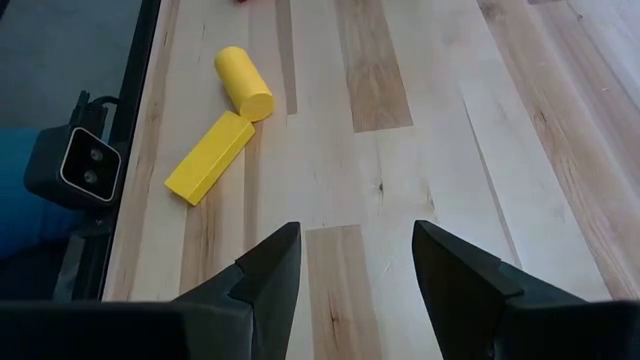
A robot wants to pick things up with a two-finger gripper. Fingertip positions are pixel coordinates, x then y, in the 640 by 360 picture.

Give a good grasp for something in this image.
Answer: [[195, 120], [278, 131]]

